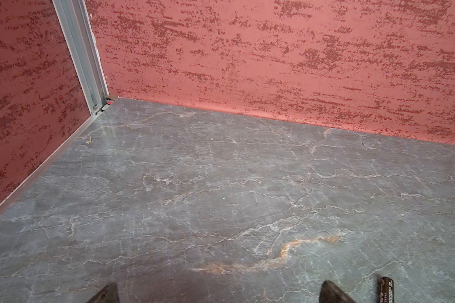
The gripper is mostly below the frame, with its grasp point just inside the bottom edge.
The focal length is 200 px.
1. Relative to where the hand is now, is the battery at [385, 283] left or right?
In this image, the battery at [385, 283] sits on the gripper's right.
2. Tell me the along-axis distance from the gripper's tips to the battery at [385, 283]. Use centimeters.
Looking down the gripper's axis, the fingertips are behind the battery at [385, 283] by 6.9 centimeters.
